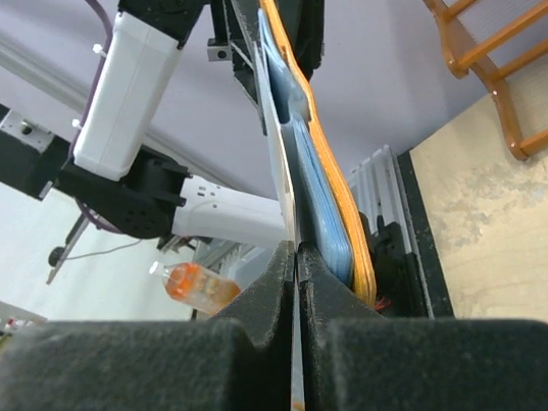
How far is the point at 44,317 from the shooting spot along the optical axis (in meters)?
2.492

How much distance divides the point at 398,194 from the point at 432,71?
215 mm

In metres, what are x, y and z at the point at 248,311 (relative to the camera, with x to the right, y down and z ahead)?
(-0.005, 0.022, 0.082)

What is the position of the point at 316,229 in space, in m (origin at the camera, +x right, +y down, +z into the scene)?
(0.014, 0.008, 0.127)

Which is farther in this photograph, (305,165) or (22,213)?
(22,213)

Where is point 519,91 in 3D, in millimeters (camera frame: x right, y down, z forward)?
(367, -171, 570)

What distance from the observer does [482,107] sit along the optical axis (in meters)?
0.627

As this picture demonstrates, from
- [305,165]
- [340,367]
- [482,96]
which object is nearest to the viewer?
[340,367]

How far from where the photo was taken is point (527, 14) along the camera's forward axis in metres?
0.412

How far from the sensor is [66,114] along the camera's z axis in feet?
3.140

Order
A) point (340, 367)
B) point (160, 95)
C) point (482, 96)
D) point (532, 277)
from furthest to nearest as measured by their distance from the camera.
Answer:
point (482, 96)
point (532, 277)
point (160, 95)
point (340, 367)

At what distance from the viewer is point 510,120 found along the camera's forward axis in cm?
52.9

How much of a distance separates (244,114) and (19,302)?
7.712 feet

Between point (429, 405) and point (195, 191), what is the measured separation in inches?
18.48

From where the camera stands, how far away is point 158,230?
1.552 ft

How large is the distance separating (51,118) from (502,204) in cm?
100.9

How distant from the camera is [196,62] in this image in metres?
0.687

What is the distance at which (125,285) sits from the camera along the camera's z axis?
112.02 inches

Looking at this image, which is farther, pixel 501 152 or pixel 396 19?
pixel 396 19

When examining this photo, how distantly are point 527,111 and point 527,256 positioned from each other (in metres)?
0.225

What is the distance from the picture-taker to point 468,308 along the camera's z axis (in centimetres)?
47.7

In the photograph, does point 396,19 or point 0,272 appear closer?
point 396,19

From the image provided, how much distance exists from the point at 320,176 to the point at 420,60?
0.612m
